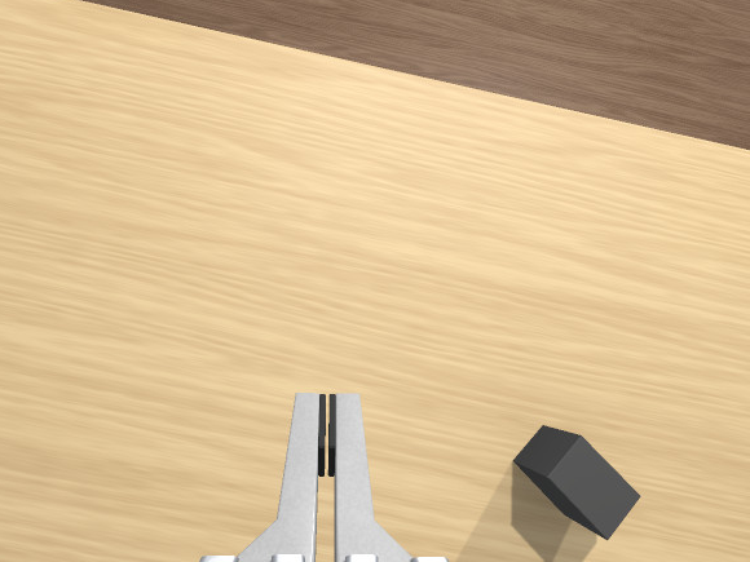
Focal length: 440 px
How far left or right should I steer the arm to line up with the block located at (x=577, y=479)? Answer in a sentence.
The sideways correction needed to align the end effector with the block located at (x=577, y=479) is 9.9 centimeters right.

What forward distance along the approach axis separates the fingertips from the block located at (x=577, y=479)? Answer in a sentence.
Projected onto the approach axis, the distance from the fingertips to the block located at (x=577, y=479) comes to 0.8 centimeters.

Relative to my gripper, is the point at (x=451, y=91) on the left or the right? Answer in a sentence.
Relative to the gripper, the point at (x=451, y=91) is on the right.

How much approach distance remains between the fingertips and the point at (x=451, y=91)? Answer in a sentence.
To be level with the point at (x=451, y=91), the gripper must still advance 18.1 centimeters.

